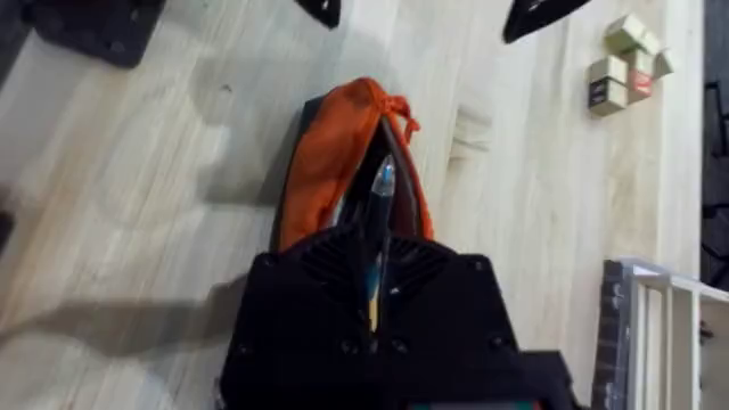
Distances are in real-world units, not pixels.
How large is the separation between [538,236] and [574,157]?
0.384 ft

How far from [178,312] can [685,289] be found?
477mm

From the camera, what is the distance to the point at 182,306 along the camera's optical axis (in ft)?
1.02

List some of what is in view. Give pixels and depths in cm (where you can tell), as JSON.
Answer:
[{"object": "dark pen", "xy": [382, 194]}, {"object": "bag", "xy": [332, 161], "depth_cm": 29.3}, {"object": "white rack", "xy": [666, 331], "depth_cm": 42.4}]

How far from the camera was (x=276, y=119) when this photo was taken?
363 mm

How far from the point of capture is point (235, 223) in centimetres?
33.6

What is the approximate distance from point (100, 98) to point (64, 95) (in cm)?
2.3

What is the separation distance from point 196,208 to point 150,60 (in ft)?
0.41

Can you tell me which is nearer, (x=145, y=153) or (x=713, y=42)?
(x=145, y=153)

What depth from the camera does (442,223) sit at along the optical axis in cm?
41.2

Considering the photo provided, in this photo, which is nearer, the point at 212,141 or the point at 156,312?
the point at 156,312

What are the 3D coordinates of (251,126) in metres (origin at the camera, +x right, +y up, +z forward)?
(-0.101, 0.061, 0.354)

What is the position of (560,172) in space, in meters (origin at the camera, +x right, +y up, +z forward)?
(0.223, 0.031, 0.486)

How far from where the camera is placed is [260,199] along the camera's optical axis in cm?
34.7

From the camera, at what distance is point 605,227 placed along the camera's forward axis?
1.641 ft

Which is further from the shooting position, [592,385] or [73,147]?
[592,385]

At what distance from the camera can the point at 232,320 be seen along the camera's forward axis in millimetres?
324

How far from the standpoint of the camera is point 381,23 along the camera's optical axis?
1.384ft
